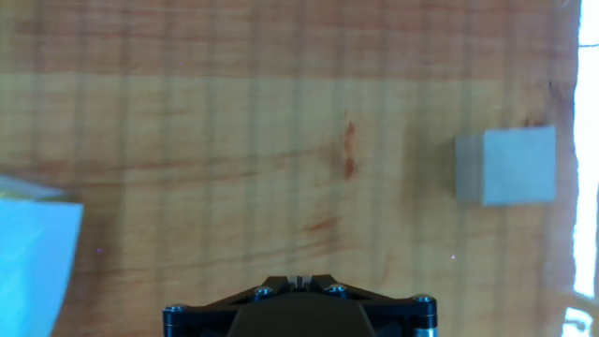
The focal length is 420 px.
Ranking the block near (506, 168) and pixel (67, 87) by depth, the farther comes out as pixel (67, 87).
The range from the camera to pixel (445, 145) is 40.4cm.
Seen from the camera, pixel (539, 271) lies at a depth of 40.8cm.
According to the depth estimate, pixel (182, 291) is 40.3cm from the camera.
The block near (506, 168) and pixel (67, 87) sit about 39.6cm from each other.
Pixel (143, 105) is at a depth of 39.8cm.
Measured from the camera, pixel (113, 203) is 40.0cm away.
